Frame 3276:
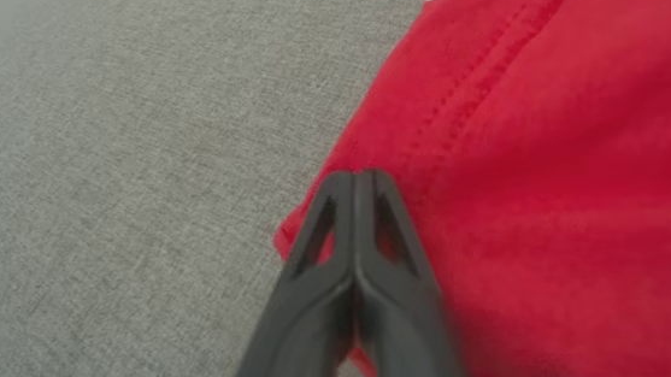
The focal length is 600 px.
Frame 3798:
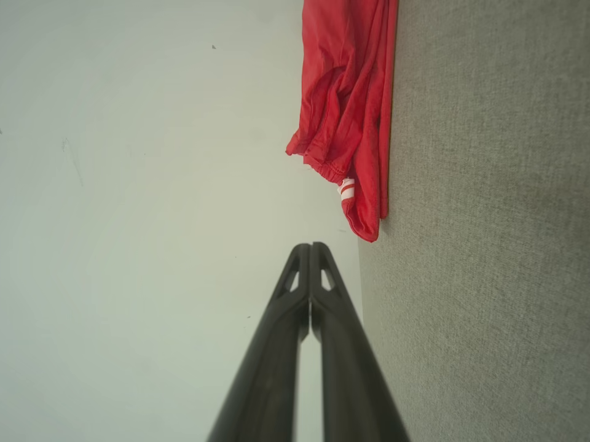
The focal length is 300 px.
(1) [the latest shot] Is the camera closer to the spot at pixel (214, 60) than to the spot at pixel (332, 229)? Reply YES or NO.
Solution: YES
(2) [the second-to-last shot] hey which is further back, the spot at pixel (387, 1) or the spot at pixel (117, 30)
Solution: the spot at pixel (117, 30)
